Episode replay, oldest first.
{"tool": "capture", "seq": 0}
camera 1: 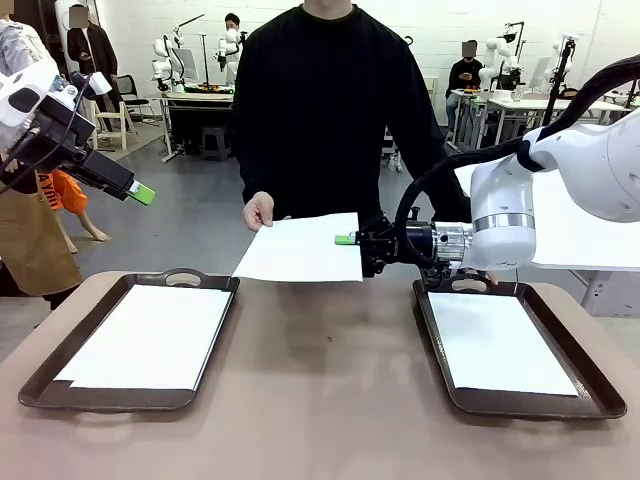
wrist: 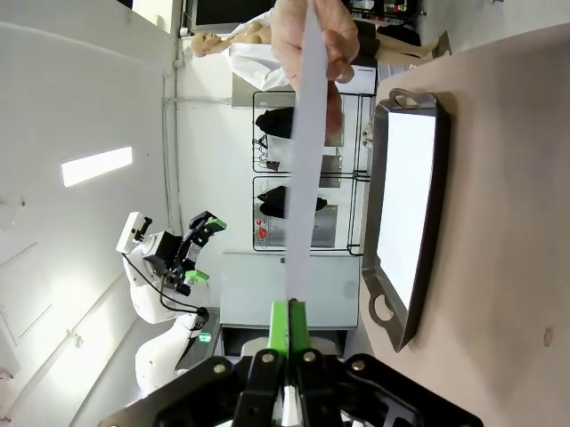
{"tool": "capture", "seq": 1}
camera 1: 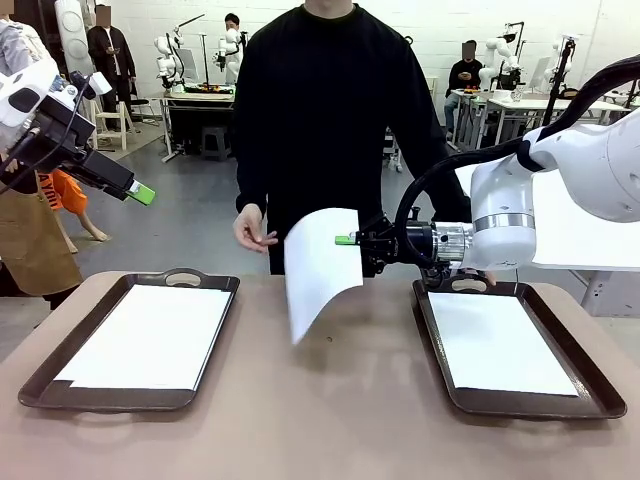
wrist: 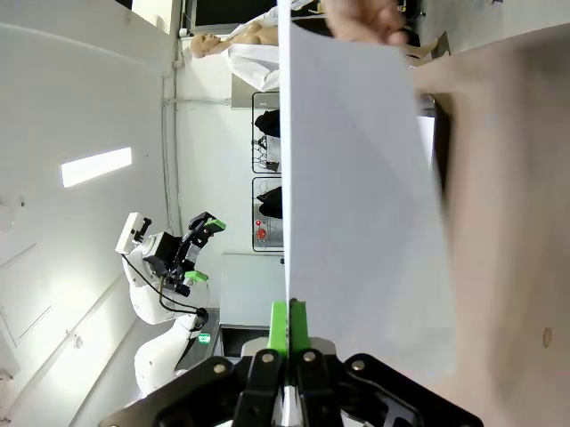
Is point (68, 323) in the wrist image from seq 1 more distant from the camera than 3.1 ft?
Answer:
Yes.
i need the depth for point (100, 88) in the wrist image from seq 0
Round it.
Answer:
About 7 ft.
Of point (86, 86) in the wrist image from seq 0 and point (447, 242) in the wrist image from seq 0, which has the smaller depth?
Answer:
Point (447, 242) in the wrist image from seq 0.
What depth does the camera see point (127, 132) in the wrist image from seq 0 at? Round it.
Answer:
About 9 ft.
